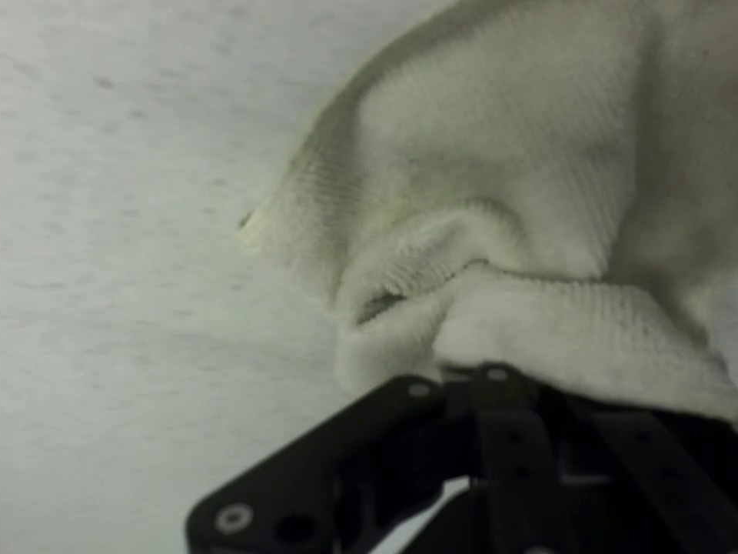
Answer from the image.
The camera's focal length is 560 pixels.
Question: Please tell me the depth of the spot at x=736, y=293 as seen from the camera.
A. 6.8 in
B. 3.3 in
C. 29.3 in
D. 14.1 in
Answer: A.

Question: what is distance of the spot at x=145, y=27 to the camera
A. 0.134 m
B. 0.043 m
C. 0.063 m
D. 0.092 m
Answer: A.

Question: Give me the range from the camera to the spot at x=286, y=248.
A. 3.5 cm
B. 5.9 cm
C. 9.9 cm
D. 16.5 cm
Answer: D.

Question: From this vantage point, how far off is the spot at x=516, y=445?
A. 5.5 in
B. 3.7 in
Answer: B.

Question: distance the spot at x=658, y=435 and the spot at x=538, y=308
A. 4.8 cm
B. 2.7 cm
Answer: A.

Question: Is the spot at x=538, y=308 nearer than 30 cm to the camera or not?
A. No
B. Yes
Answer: B.

